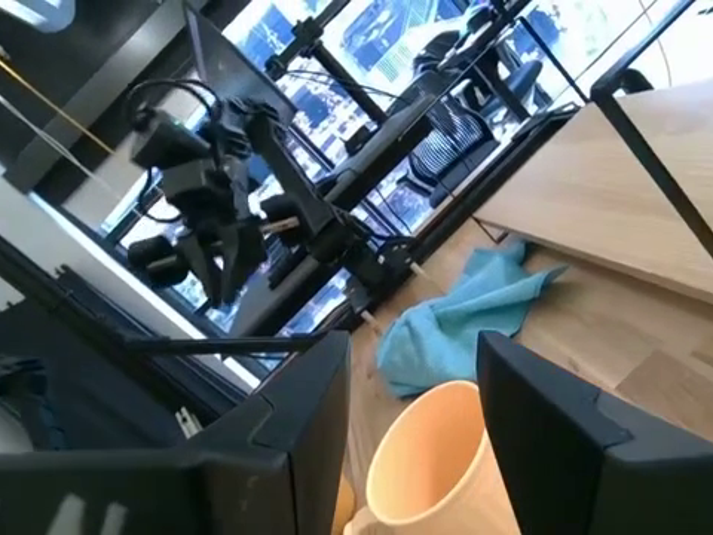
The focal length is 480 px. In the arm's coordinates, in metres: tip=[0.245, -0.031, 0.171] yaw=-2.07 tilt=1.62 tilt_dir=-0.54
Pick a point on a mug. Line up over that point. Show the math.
Mug: at (432, 446)
Where the gripper would land: below the image
Gap right in the image ≈ -0.077 m
Gap up in the image ≈ 0.147 m
Image right, in the arm's axes = (cos(yaw), sin(yaw)) = (cos(-2.07), sin(-2.07)) = (-0.479, -0.878)
Image up, in the arm's axes = (-sin(yaw), cos(yaw)) = (0.878, -0.479)
Move = gap right × image right + gap up × image up = -0.077 × (-0.479, -0.878) + 0.147 × (0.878, -0.479) = (0.166, -0.003) m
Target = tip + move = (0.245, -0.031) + (0.166, -0.003) = (0.411, -0.034) m
Length of the move = √(0.166² + (-0.003)²) = 0.166 m
Lined up already (within 0.02 m)? 0.166 ≥ 0.02, so no
